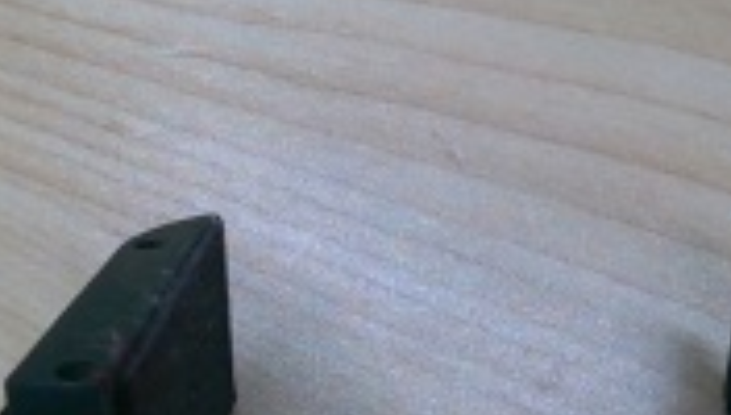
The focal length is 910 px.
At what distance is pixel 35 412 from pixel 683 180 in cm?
9.1

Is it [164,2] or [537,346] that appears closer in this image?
[537,346]

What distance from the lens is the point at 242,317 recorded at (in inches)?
4.55

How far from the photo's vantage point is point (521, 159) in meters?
0.126

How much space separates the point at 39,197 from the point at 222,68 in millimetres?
32

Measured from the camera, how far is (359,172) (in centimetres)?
12.5

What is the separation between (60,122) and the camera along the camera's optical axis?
13.2cm

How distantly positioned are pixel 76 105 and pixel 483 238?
0.202ft

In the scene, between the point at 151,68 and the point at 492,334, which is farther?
the point at 151,68

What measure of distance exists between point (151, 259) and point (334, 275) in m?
0.036

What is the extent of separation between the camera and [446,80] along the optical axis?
13.3cm

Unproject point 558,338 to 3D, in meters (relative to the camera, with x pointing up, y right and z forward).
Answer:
(-0.016, 0.024, 0.112)

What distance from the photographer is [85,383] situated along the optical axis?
2.51 inches

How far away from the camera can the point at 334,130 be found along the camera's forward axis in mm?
129

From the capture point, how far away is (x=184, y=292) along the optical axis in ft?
0.265

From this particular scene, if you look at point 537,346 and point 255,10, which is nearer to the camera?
point 537,346

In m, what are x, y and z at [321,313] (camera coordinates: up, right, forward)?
(-0.014, -0.005, 0.115)

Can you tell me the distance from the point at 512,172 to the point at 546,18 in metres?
0.028

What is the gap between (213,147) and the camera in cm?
12.8

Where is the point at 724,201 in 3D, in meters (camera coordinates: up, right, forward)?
(0.001, 0.049, 0.121)

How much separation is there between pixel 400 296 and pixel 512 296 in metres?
0.014
